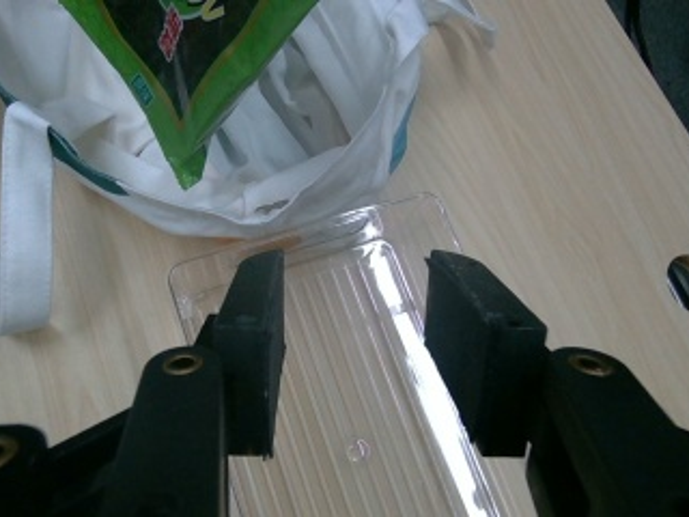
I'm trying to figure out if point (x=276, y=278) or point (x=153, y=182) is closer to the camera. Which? Point (x=276, y=278).
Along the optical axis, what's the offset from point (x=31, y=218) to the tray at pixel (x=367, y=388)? 8.0 cm.
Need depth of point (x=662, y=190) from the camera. 41.6 cm.
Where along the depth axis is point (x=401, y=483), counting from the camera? 29.7 cm.
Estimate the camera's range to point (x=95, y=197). 30.2 cm.
